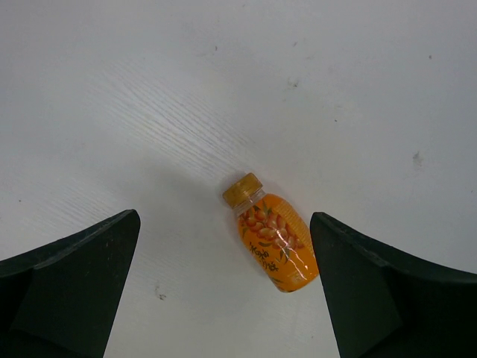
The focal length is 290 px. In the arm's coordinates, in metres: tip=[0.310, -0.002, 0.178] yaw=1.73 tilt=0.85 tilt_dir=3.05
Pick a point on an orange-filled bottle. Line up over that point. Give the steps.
Orange-filled bottle: at (276, 242)
Going straight down, the gripper lands at: (187, 188)
Offset right in the picture ≈ 0.072 m
Offset up in the picture ≈ -0.045 m
Picture right, in the arm's axes = (cos(yaw), sin(yaw)) = (cos(1.73), sin(1.73)) = (-0.159, 0.987)
Picture up, in the arm's axes = (-sin(yaw), cos(yaw)) = (-0.987, -0.159)
Move = offset right × picture right + offset up × picture up = 0.072 × (-0.159, 0.987) + (-0.045) × (-0.987, -0.159) = (0.033, 0.078) m
Goal = tip + move = (0.310, -0.002) + (0.033, 0.078) = (0.343, 0.076) m
Distance to move = √(0.033² + 0.078²) = 0.085 m
Lined up before moving (within 0.02 m)? 0.085 ≥ 0.02, so no
